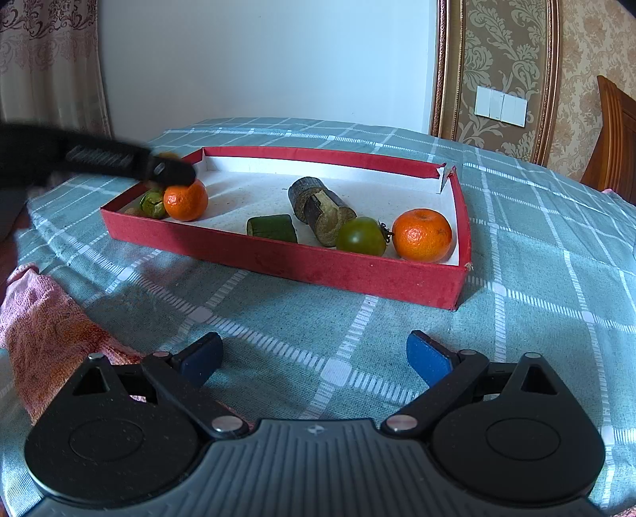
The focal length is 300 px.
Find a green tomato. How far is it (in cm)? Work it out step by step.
Location: (361, 234)
Edge pixels: (339, 231), (385, 238)
Size in the image = sqrt((385 - 339)^2 + (238 - 231)^2) = 47 px
Physical size ≈ 3.1 cm
Distance from the camera = focal length * physical size / size in the image = 300 * 3.1 / 47 = 19.8 cm
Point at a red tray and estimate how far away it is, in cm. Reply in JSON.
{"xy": [246, 182], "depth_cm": 33.1}
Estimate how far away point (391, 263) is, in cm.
16.5
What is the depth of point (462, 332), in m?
0.161
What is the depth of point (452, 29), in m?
0.544
